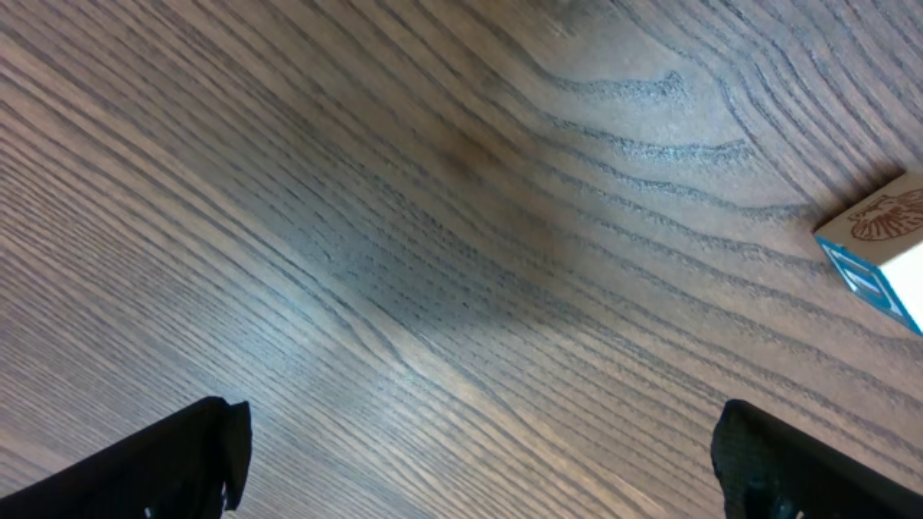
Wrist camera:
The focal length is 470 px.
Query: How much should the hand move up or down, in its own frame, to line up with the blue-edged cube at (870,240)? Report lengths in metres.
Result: up: 0.020 m
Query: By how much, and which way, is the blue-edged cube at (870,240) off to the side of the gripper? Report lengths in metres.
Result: right: 0.115 m
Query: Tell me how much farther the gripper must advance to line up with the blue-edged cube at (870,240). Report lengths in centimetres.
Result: approx. 4.8 cm
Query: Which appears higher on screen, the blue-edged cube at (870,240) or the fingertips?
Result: the blue-edged cube at (870,240)
